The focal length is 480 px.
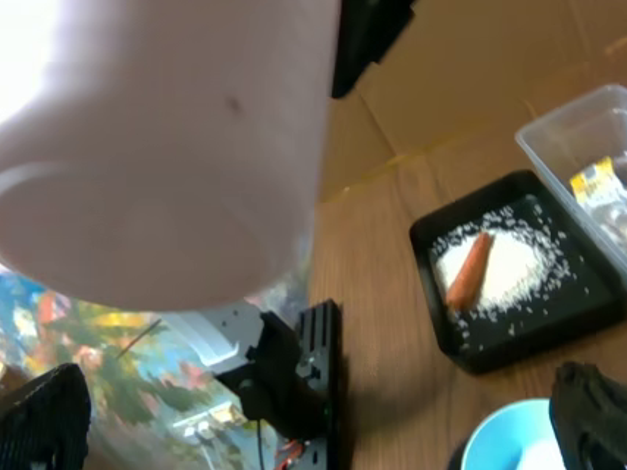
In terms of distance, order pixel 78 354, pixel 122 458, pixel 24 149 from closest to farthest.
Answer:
pixel 24 149 → pixel 78 354 → pixel 122 458

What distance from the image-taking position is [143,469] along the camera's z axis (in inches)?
66.91

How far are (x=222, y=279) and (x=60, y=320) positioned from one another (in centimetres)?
143.4

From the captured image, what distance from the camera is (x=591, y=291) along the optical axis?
50.1 cm

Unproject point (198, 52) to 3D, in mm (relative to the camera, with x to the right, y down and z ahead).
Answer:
(-18, -29, 74)

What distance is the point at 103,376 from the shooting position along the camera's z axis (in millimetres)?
1448

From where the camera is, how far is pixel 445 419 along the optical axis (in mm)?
490

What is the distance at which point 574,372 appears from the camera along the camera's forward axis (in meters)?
0.089

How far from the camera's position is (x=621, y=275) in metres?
0.446

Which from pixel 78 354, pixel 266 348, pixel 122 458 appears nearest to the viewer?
pixel 266 348

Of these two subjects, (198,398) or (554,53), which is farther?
(198,398)

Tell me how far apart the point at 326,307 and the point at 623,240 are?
39.3 centimetres

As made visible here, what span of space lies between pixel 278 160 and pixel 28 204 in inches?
1.63

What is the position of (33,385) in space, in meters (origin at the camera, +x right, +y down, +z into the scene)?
(-0.051, 0.028, 0.086)

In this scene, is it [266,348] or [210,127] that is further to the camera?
[266,348]

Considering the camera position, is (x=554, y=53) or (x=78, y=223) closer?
(x=78, y=223)

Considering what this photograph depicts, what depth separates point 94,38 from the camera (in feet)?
0.233

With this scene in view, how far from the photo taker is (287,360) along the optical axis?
501 mm

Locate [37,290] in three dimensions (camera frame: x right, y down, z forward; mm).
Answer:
(-742, 148, 1269)

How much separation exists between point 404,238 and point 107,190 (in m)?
0.714

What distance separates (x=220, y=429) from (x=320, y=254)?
96.7 centimetres

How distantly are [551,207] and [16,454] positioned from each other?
25.78 inches

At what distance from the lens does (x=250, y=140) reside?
7.5 centimetres
